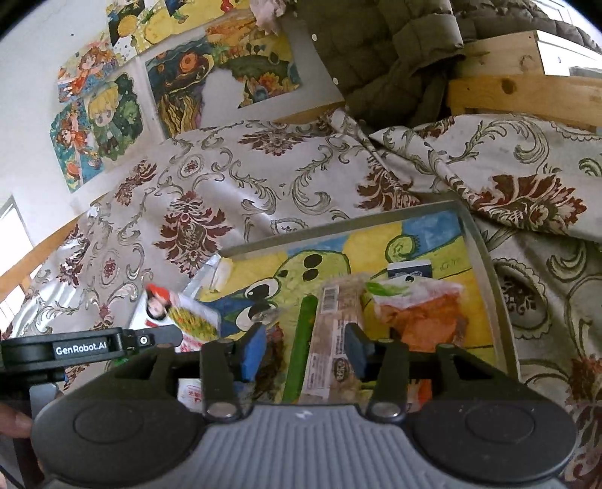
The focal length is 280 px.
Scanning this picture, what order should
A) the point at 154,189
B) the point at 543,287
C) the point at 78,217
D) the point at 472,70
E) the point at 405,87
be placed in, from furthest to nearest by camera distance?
the point at 78,217, the point at 154,189, the point at 405,87, the point at 472,70, the point at 543,287

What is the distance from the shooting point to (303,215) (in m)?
0.434

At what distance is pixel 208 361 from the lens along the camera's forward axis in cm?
7.8

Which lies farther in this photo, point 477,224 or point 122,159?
point 122,159

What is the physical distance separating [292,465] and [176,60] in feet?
3.733

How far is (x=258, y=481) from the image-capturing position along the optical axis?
36 millimetres

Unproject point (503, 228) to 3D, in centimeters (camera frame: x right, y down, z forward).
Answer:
(18.0, -3.0, 20.5)

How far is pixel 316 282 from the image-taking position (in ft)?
1.036

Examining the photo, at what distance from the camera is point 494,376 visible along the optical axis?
6.1 cm

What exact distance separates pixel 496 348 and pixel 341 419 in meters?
0.159

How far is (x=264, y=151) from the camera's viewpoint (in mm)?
525

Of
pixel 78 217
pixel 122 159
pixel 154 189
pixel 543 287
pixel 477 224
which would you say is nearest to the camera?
pixel 543 287

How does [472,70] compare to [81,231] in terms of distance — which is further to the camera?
[81,231]

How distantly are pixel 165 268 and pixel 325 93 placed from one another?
2.641 ft

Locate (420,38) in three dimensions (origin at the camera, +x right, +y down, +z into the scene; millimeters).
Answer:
(194, -371, 324)

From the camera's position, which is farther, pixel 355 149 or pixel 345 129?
pixel 345 129

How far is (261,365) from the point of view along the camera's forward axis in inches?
9.25

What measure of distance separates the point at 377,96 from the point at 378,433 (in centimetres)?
64.6

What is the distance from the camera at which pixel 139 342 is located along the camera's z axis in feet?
0.491

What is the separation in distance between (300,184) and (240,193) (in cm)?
11.1

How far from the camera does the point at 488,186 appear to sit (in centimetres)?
24.1

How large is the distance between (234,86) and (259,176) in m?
0.583

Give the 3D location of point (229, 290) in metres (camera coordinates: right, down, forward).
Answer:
(-0.103, 0.041, 0.377)
